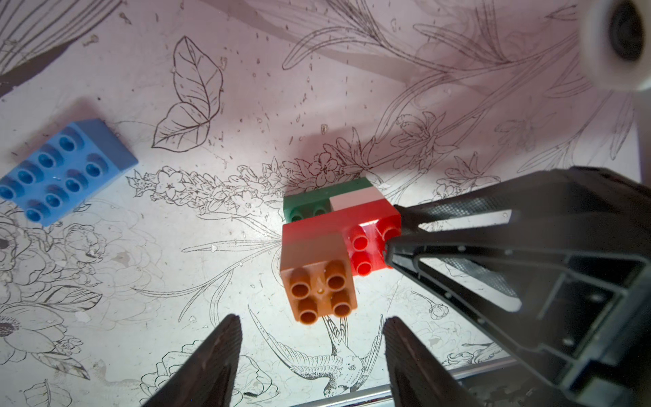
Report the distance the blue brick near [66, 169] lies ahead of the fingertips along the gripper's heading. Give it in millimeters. 61
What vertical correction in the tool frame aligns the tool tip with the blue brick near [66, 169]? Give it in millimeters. up: 44
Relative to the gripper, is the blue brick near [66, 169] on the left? yes
